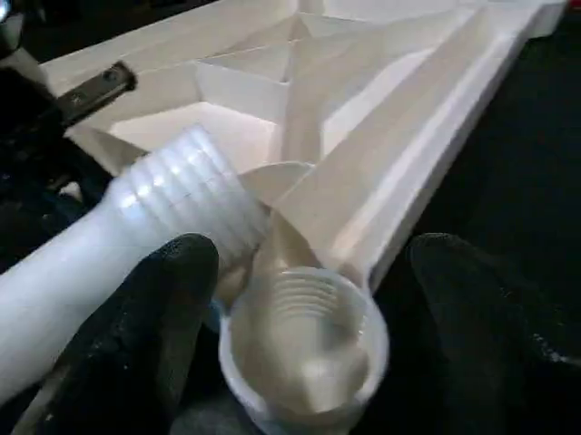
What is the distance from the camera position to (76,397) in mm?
53

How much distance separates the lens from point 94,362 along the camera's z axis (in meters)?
0.056

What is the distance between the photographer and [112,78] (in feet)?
0.503

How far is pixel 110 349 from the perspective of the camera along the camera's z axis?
0.193ft

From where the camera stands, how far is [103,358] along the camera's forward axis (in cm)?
5.7

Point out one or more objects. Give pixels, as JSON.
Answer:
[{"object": "round corner socket", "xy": [304, 340]}]

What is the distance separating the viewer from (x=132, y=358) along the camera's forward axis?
60 millimetres
